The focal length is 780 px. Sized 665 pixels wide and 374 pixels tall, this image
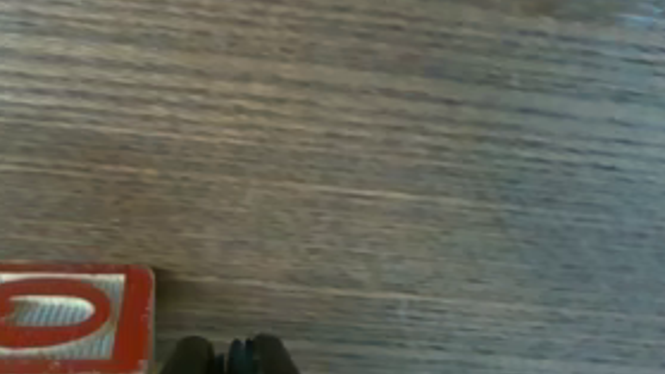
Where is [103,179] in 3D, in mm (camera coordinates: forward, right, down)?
(102, -31, -1)

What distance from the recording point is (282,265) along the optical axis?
11.1 cm

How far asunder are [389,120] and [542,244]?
3.0cm

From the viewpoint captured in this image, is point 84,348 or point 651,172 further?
point 651,172

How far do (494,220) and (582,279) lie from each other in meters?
0.02

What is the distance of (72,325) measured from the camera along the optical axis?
0.296ft

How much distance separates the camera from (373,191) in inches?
4.34

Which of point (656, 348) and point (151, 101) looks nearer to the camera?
point (151, 101)

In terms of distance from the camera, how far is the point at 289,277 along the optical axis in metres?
0.11

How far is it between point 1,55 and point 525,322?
0.275ft

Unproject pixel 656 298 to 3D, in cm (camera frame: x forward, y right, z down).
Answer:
(12.4, 4.8, 1.6)

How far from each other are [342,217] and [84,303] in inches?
1.45

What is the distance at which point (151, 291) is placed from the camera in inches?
3.95

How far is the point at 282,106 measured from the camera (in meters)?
0.10

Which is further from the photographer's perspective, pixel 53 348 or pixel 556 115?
pixel 556 115

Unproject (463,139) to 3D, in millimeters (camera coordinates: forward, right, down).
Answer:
(111, 18, -7)

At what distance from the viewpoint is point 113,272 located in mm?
104

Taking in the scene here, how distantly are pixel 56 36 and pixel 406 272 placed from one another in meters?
0.06

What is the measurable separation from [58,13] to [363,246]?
5.3cm

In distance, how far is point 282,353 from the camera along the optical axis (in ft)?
0.29

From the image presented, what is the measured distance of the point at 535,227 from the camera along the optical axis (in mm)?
117
